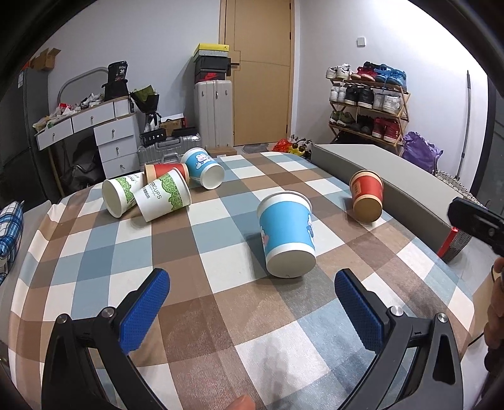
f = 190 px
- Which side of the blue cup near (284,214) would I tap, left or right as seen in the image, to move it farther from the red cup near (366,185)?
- Right
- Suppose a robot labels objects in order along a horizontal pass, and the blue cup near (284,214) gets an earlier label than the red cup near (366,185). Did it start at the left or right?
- Left
